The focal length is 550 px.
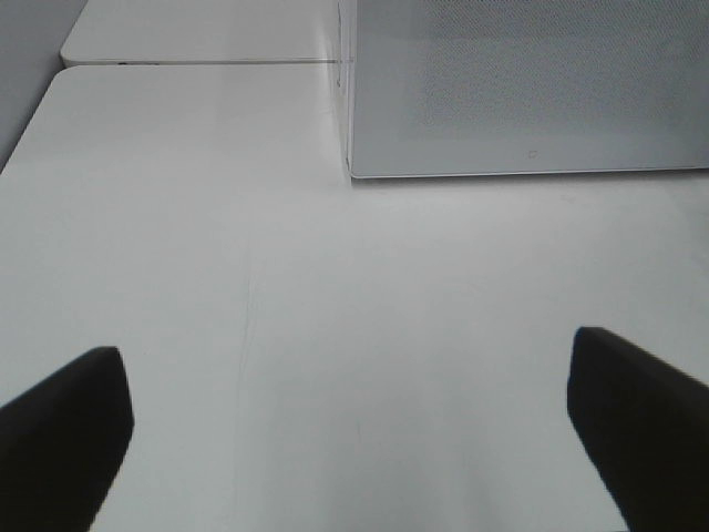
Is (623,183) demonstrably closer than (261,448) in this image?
No

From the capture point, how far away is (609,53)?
44.8 centimetres

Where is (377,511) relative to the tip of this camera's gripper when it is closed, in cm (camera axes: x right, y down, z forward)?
(1.6, 13.9, 22.8)

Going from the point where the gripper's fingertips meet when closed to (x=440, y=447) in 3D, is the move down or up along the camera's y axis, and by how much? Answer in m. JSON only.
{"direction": "down", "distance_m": 0.109}

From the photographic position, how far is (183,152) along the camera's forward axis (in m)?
0.58

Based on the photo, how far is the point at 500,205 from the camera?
20.99 inches

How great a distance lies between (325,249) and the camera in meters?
0.49

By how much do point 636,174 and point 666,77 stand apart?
0.406ft

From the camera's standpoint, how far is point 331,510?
0.35m

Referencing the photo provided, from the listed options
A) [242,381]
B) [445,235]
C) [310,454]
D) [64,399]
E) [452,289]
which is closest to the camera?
[64,399]

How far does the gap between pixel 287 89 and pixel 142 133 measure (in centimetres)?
17.6

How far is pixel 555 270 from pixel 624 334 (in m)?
0.07

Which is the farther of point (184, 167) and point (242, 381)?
point (184, 167)

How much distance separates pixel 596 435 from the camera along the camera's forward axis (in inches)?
4.39

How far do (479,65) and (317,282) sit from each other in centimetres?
22.3

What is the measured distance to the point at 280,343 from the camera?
0.43 m

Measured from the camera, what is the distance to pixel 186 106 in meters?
0.64

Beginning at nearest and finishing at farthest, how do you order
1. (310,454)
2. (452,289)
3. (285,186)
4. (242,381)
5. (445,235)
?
(310,454) < (242,381) < (452,289) < (445,235) < (285,186)

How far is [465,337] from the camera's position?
0.43m

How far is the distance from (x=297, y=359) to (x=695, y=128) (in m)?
0.42

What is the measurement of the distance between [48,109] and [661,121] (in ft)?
2.10

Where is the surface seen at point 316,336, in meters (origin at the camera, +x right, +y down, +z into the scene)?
(-0.029, 0.075, 0.433)

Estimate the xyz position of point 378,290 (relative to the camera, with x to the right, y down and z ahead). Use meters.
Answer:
(0.022, 0.042, 0.464)

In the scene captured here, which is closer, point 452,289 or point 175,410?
point 175,410

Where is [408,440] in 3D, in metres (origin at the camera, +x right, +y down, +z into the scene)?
(0.039, 0.137, 0.379)

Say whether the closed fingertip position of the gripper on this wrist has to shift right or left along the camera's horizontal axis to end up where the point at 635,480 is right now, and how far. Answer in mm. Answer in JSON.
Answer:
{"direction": "right", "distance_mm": 51}

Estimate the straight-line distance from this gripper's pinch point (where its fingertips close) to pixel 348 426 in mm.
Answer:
283
